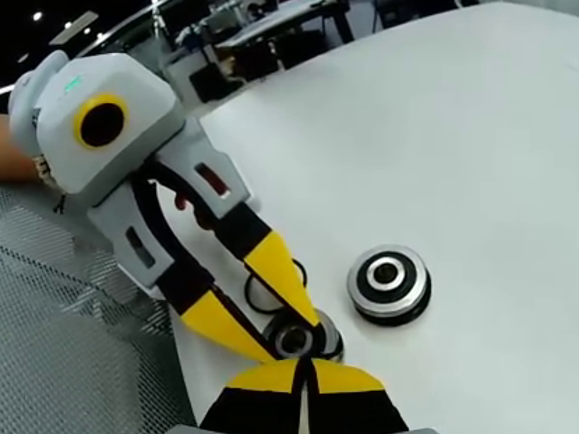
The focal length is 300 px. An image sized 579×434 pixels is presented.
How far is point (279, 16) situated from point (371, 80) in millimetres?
386

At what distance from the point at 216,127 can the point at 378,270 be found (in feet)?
1.279

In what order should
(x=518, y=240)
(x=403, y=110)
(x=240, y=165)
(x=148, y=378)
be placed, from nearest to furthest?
(x=518, y=240), (x=148, y=378), (x=403, y=110), (x=240, y=165)

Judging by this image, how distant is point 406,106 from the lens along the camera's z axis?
0.936 feet

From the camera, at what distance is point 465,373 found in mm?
105

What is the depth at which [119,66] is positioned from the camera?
101 millimetres

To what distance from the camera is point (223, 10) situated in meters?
2.876

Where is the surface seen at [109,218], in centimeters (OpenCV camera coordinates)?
(-9.9, 0.1, 14.0)

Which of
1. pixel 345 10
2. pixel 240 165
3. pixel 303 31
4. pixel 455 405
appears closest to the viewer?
pixel 455 405

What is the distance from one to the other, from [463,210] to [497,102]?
0.166 meters

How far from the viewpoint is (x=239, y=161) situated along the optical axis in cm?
33.2

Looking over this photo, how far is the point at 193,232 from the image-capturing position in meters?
0.267

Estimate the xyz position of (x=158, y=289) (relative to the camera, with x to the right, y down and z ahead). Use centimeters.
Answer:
(-6.6, 3.6, 13.5)

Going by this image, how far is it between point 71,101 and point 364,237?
0.595 ft

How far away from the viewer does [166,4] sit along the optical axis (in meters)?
3.533

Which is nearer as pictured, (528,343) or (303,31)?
(528,343)

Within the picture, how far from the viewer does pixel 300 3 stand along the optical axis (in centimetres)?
60.0

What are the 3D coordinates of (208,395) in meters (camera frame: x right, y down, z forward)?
(-0.049, 0.105, 0.147)

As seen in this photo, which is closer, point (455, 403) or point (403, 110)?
point (455, 403)

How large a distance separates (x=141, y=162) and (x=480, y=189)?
0.217 meters

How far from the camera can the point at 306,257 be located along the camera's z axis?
19.5 cm

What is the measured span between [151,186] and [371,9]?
1.954 m

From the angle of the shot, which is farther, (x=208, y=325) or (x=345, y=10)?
(x=345, y=10)
